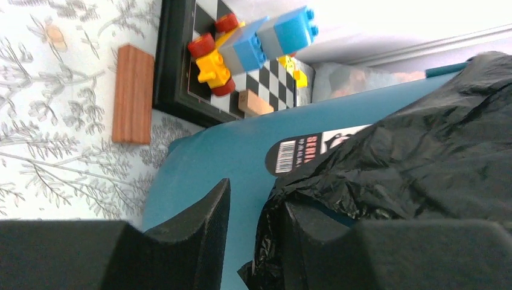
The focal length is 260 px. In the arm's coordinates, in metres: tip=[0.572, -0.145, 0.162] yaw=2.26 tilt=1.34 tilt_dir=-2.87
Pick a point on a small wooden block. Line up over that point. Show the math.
Small wooden block: at (136, 61)
Where the gripper would land: (253, 180)
Offset right in the image ≈ 0.002 m
Offset up in the image ≈ 0.114 m
Image right, in the arm's axes = (cos(yaw), sin(yaw)) = (cos(2.26), sin(2.26)) = (-0.636, 0.772)
Image up, in the arm's axes = (-sin(yaw), cos(yaw)) = (-0.772, -0.636)
Move = offset right * image right + offset up * image up = 0.002 * (-0.636, 0.772) + 0.114 * (-0.772, -0.636) = (-0.089, -0.071) m
Target = tip + move = (0.572, -0.145) + (-0.089, -0.071) = (0.483, -0.216) m
Distance to move = sqrt((-0.089)^2 + (-0.071)^2) = 0.114 m
Lined up to begin with (within 0.02 m)? 0.114 >= 0.02, so no
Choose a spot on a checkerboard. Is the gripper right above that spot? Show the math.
Checkerboard: at (269, 81)
Where the gripper would land: (253, 180)
Offset right in the image ≈ 0.226 m
Offset up in the image ≈ 0.187 m
Image right, in the arm's axes = (cos(yaw), sin(yaw)) = (cos(2.26), sin(2.26)) = (-0.636, 0.772)
Image up, in the arm's axes = (-sin(yaw), cos(yaw)) = (-0.772, -0.636)
Move = offset right * image right + offset up * image up = 0.226 * (-0.636, 0.772) + 0.187 * (-0.772, -0.636) = (-0.288, 0.056) m
Target = tip + move = (0.572, -0.145) + (-0.288, 0.056) = (0.284, -0.089) m
Distance to move = sqrt((-0.288)^2 + 0.056^2) = 0.293 m
Lined up (within 0.02 m)? 0.293 >= 0.02, so no
